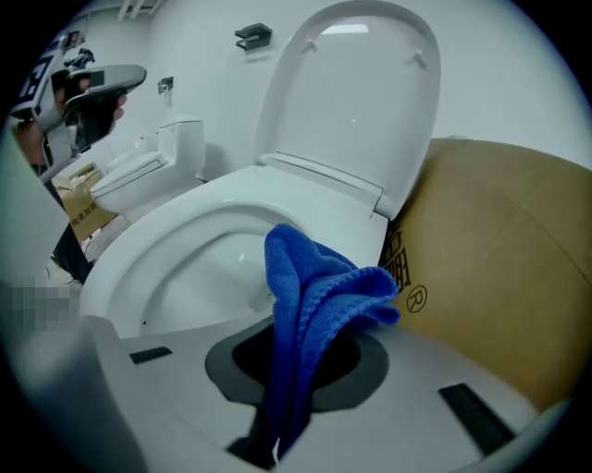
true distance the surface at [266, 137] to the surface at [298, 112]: 11 cm
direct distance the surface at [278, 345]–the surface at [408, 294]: 14 cm
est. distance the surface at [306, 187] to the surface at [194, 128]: 88 cm
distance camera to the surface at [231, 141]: 77 cm
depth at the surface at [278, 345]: 7 cm
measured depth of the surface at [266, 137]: 33 cm
